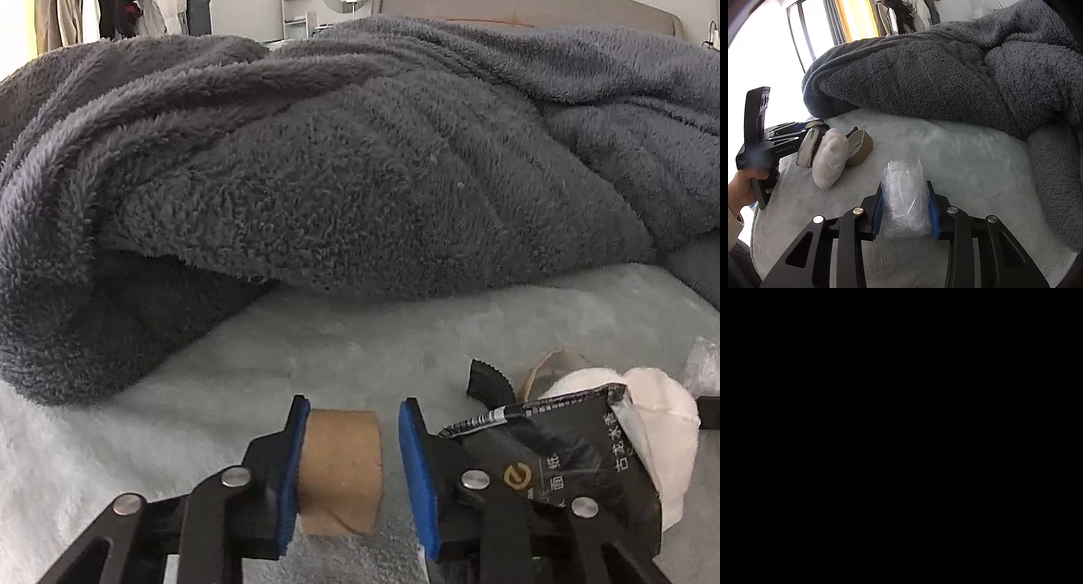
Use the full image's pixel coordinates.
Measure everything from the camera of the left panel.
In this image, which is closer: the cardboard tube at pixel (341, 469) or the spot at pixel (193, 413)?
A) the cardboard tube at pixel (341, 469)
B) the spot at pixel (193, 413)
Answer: A
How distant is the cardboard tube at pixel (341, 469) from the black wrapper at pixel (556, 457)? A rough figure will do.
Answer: 2 in
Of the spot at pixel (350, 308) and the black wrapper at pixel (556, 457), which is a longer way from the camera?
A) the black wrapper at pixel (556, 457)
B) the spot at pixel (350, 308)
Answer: B
